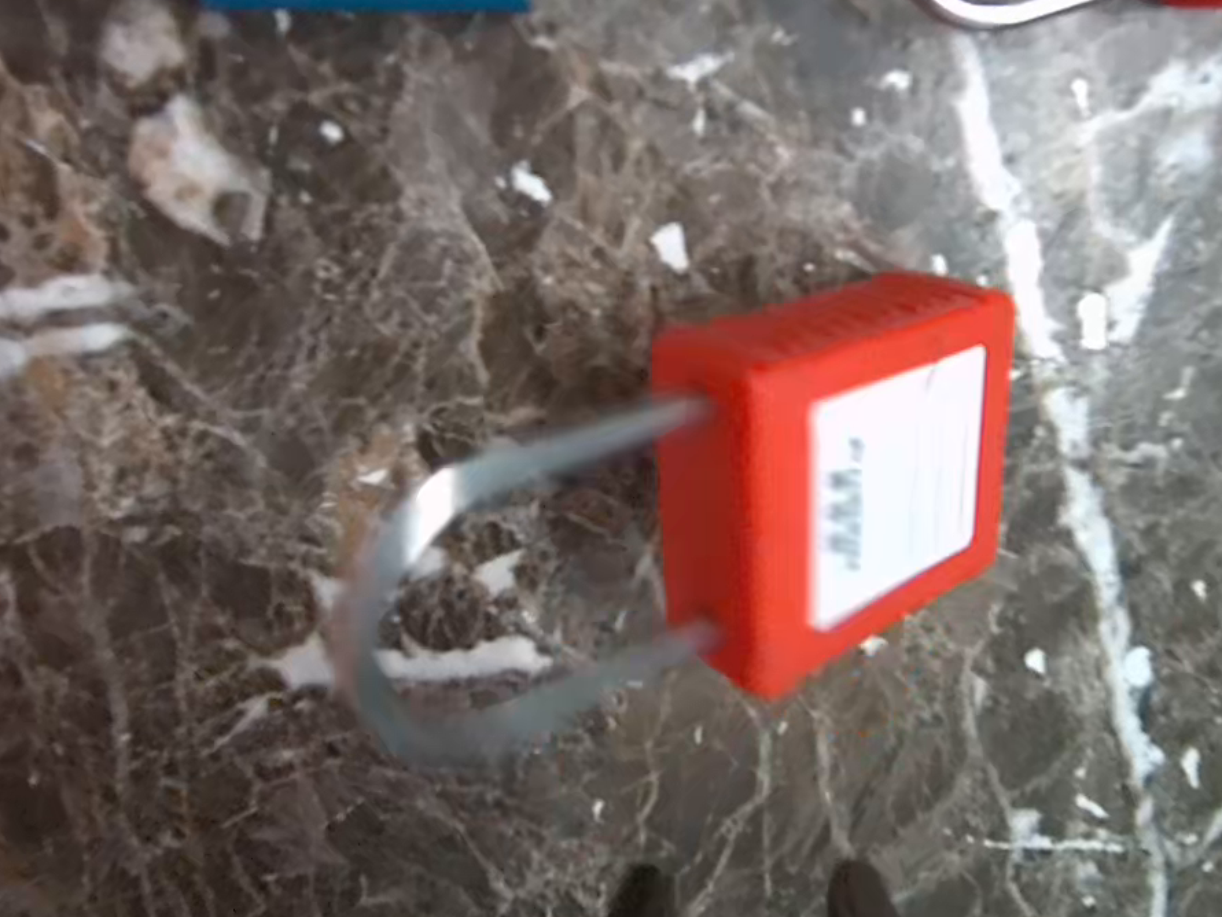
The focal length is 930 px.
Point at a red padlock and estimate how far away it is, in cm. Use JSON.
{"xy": [823, 422], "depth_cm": 10.4}
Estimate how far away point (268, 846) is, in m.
0.144
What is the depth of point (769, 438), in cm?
10.0
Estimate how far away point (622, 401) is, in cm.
13.2
